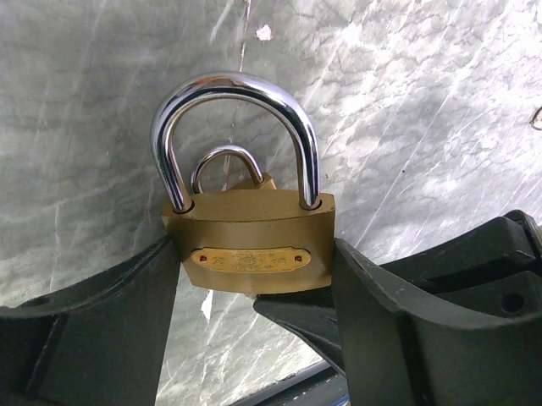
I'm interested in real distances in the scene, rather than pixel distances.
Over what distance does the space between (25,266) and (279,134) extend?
116 millimetres

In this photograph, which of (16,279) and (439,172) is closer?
(16,279)

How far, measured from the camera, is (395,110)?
191 mm

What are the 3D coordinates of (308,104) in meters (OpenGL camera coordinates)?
(0.018, 0.048, -0.156)

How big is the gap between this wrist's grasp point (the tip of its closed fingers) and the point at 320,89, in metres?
0.078

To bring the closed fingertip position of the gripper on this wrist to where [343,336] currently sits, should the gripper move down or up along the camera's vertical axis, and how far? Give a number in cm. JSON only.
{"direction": "down", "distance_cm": 2.9}

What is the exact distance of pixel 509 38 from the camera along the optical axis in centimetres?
21.9

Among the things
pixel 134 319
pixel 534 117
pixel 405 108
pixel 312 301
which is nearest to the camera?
pixel 134 319

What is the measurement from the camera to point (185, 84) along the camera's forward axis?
0.323 ft

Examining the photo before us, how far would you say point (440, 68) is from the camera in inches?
7.69

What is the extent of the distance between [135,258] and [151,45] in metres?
0.072

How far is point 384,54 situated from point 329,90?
0.037 m

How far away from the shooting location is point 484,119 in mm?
253

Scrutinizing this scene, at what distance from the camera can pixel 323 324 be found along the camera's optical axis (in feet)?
0.531

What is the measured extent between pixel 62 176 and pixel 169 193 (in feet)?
0.120

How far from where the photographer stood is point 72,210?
12.2cm

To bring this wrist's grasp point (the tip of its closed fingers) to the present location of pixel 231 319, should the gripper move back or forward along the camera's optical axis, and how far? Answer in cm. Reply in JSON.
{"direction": "forward", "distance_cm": 5.5}

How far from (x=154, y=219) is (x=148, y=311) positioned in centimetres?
4.7

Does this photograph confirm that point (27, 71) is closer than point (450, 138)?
Yes

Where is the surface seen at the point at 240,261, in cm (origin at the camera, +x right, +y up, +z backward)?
(-1.2, -2.3, -13.5)

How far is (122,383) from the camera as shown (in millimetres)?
88

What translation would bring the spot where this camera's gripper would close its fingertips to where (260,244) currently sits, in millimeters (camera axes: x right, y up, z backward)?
(2, 3, 20)

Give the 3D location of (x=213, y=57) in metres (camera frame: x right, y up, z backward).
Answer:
(-0.021, 0.055, -0.123)

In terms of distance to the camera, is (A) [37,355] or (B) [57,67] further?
(B) [57,67]

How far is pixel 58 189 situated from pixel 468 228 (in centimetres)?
36.7

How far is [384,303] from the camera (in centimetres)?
7.9

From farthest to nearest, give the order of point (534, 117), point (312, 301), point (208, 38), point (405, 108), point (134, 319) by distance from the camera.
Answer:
1. point (534, 117)
2. point (405, 108)
3. point (312, 301)
4. point (208, 38)
5. point (134, 319)
